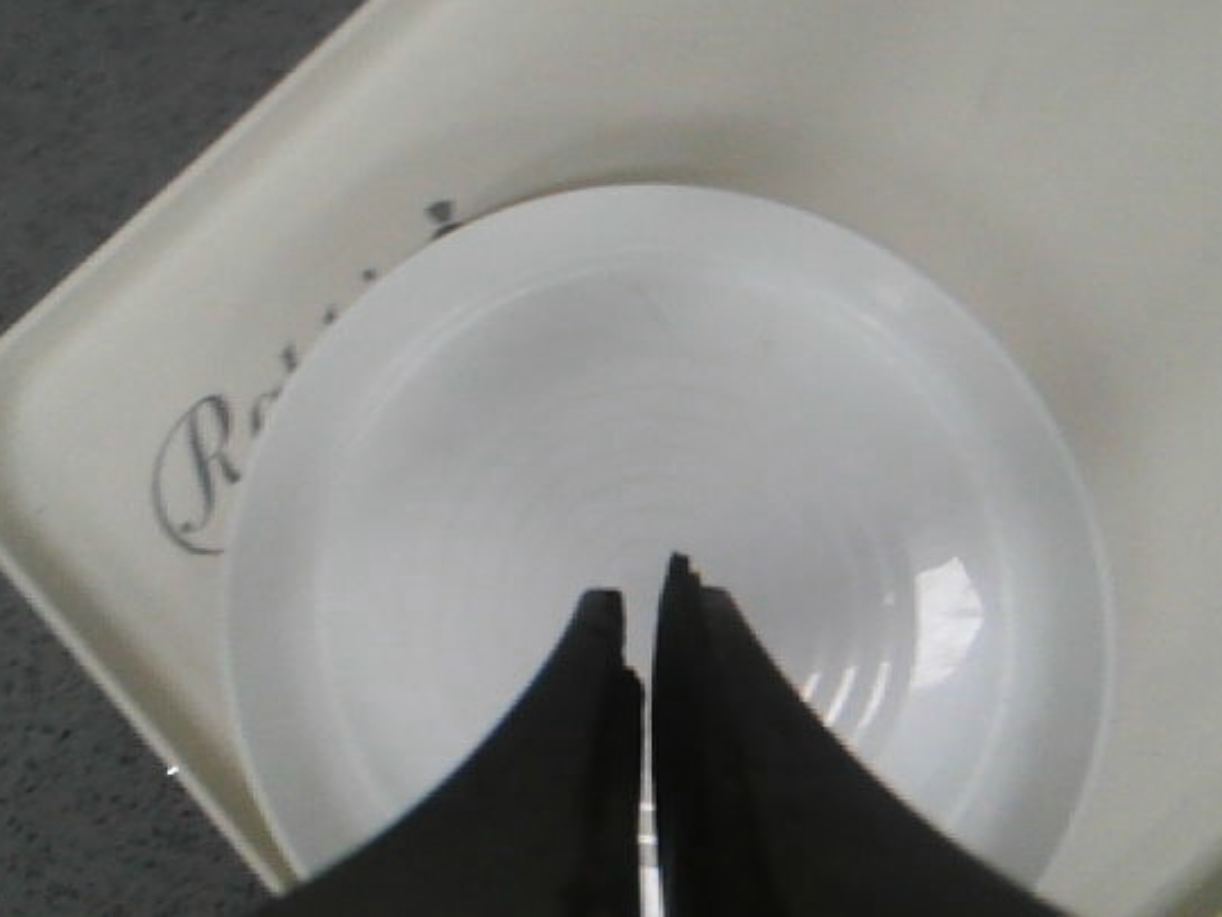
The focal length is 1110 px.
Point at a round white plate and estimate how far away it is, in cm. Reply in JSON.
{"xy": [605, 381], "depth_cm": 24.9}
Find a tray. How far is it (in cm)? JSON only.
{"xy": [1103, 127], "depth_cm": 24.9}
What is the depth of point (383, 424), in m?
0.248
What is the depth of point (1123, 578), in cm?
24.1
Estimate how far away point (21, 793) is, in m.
0.256
